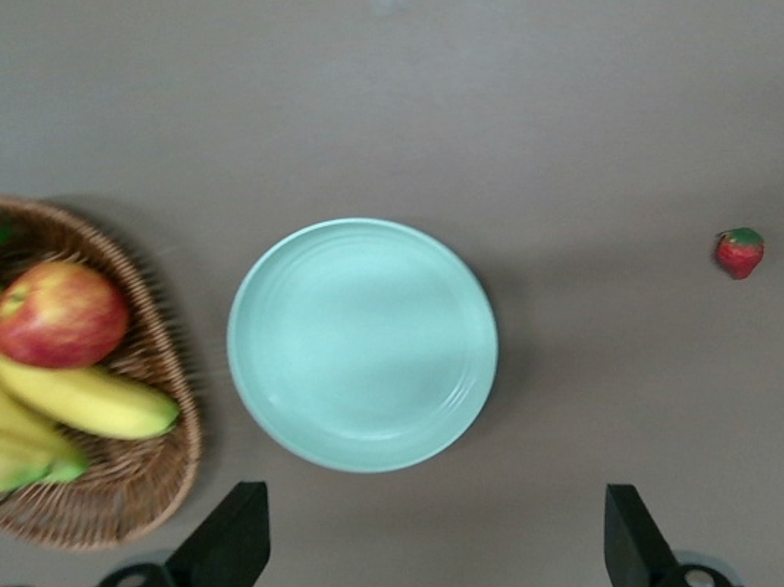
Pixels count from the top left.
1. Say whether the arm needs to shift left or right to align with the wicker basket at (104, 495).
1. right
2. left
2.
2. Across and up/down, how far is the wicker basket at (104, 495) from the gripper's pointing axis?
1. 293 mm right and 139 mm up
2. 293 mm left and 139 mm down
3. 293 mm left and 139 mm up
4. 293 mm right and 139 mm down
2.
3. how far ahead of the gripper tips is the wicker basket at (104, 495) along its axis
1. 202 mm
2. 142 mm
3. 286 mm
3.
